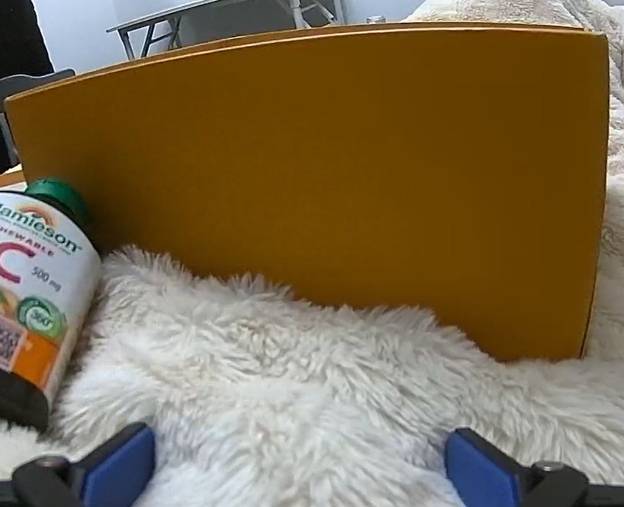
> Say whether the point at (617,226) sits closer to the lens than the point at (275,3) does. Yes or no?
Yes
> Do you think the point at (55,46) or the point at (105,330) is closer to the camera? Reply in plain English.
Comparing the point at (55,46) with the point at (105,330), the nearer to the camera is the point at (105,330).
> Give the 3D distance separating the point at (617,226) and the point at (275,3). A rough figure will do. Reply in plain English.
The Euclidean distance from the point at (617,226) to the point at (275,3) measures 2035 millimetres.
> Taking depth into account, what's the distance between the point at (141,213) and the point at (55,46)? A rough figure will do. Reply in plain English.
From the point at (141,213) to the point at (55,46) it is 2666 millimetres.
> Quick one: depth of the point at (493,292)? A rough figure will do. Reply in plain English.
Looking through the camera, the point at (493,292) is about 168 millimetres away.
> Tell me the distance from the viewpoint to the point at (585,443). A rough figure will do. Reply in plain English.
The point at (585,443) appears at a camera distance of 135 millimetres.
> Please determine how far apart the point at (105,330) and the point at (585,443) are. A rough figure will do. Reply in plain English.
The distance from the point at (105,330) to the point at (585,443) is 184 millimetres.
